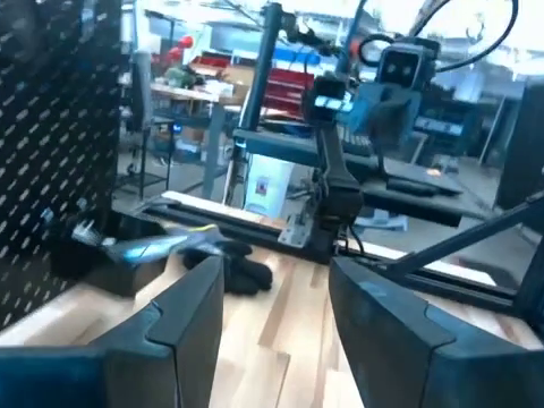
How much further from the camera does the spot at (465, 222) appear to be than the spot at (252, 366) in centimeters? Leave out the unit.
64.7
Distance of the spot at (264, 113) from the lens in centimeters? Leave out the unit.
124.2
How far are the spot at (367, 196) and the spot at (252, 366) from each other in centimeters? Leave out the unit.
80.1
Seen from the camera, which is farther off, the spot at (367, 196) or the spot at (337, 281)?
spot at (367, 196)
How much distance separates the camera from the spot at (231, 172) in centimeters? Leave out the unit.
321.5
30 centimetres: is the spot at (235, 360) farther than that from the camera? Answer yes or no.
yes
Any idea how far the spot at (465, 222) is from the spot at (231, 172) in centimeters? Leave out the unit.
235.7
